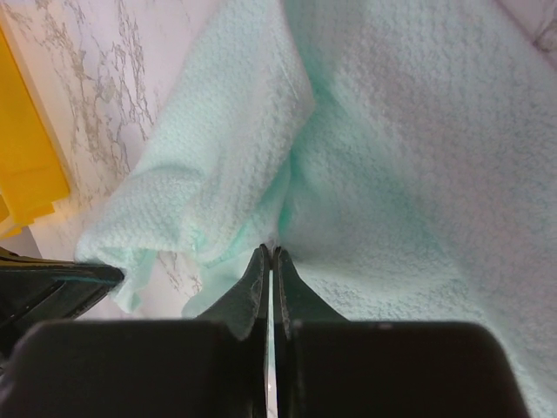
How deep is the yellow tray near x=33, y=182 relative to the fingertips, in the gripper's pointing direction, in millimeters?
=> ~174 mm
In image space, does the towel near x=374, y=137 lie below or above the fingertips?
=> above
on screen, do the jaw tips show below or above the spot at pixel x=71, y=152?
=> below
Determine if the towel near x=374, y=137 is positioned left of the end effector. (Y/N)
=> N
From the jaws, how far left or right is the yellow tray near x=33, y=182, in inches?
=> 10.0 in to the left
